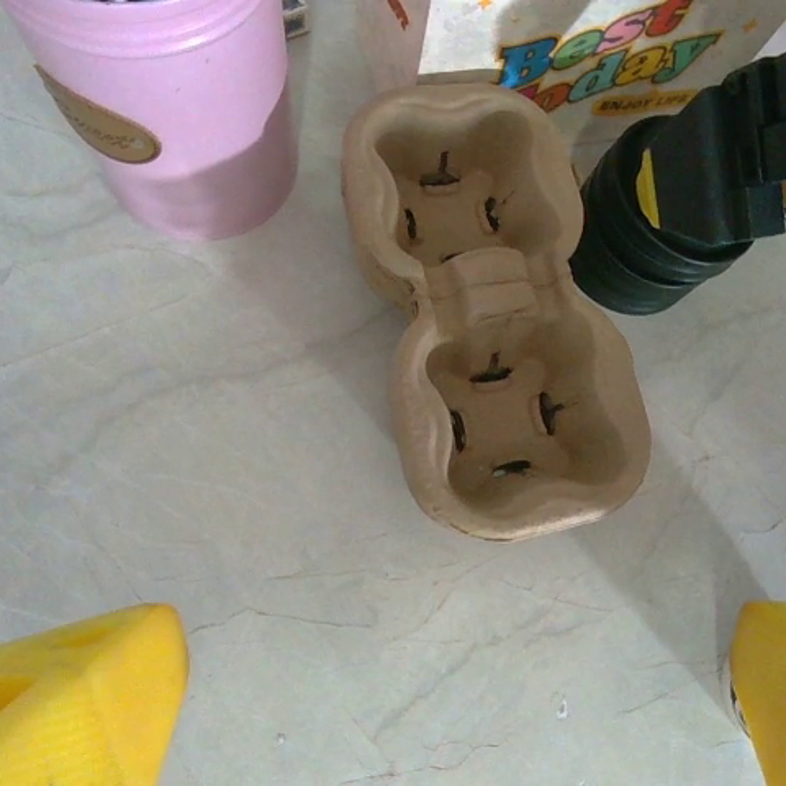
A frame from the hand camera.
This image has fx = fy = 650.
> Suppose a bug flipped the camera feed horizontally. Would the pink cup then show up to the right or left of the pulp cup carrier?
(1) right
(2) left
(1) right
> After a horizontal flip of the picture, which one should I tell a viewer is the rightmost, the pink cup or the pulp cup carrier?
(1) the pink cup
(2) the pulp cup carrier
(1) the pink cup
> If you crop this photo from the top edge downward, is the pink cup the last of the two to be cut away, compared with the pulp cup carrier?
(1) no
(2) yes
(1) no
